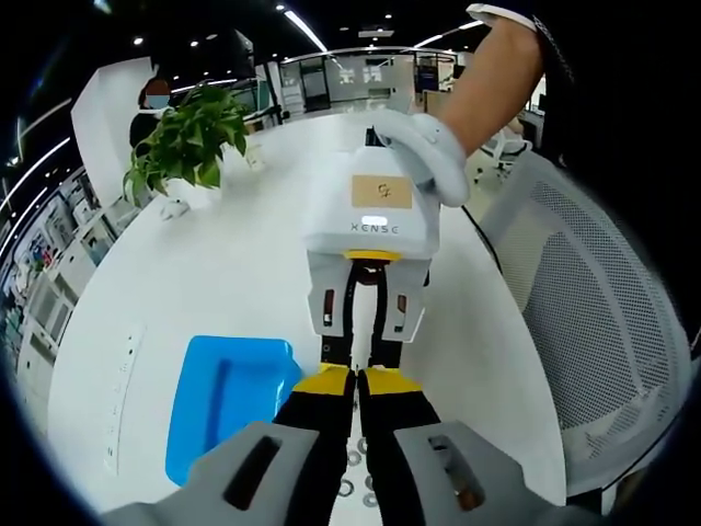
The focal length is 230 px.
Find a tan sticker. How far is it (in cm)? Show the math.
Location: (374, 191)
Opposite edges: (351, 191), (411, 192)
Apparent size = √((411 − 351)² + (192 − 191)²) = 60 px
True size ≈ 2.5 cm
Depth = focal length × true size / apparent size = 230 × 2.5 / 60 = 9.6 cm
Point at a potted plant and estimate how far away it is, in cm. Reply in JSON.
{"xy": [186, 143], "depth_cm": 36.6}
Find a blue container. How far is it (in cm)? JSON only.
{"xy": [237, 380], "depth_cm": 20.9}
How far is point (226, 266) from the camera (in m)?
0.350
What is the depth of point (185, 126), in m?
0.341
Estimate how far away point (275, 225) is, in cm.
42.0
